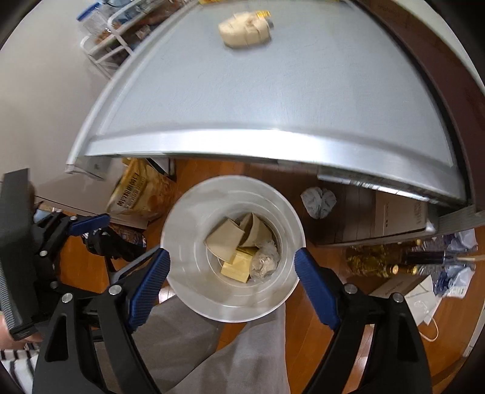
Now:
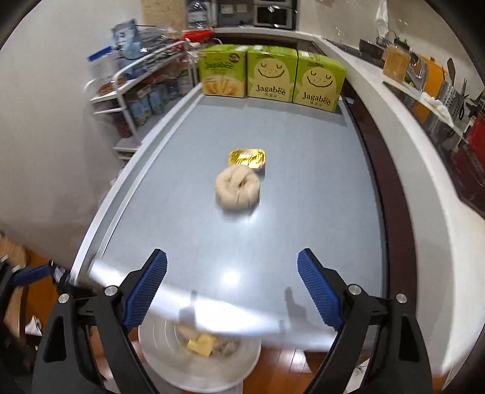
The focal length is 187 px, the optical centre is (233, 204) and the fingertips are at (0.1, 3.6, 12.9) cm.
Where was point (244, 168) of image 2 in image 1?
[248, 14]
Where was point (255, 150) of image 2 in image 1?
[259, 11]
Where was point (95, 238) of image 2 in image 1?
[95, 122]
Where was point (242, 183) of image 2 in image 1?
[248, 21]
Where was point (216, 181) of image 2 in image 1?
[219, 27]
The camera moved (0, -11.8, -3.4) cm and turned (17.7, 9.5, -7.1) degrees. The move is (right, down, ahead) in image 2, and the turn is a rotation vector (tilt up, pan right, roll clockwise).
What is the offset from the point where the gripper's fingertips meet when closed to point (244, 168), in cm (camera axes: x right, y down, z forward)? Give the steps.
Same point in image 1: (248, 14)
Lens distortion: too large to triangulate
Estimated depth ≈ 22.3 cm
Right of the camera = (x - centre x) * depth / focal length = (244 - 233) * 22.3 / 187 = 1.3 cm
Down from the camera = (y - centre y) * depth / focal length = (168 - 204) * 22.3 / 187 = -4.3 cm
From the fingertips = (right, down, depth) - fingertips = (1.3, -4.3, 22.3) - (0.1, 3.6, 12.9) = (1.2, -7.9, 9.4) cm
Between the fingers? no
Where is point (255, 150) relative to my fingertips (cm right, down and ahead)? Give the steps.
Same point in image 1: (259, 11)
Lens distortion: too large to triangulate
Estimated depth ≈ 25.3 cm
Right of the camera ≈ 3.1 cm
Down from the camera ≈ -7.5 cm
From the fingertips = (right, down, depth) - fingertips = (3.1, -7.5, 25.3) - (0.1, 3.6, 12.9) = (3.0, -11.1, 12.4) cm
Between the fingers? no
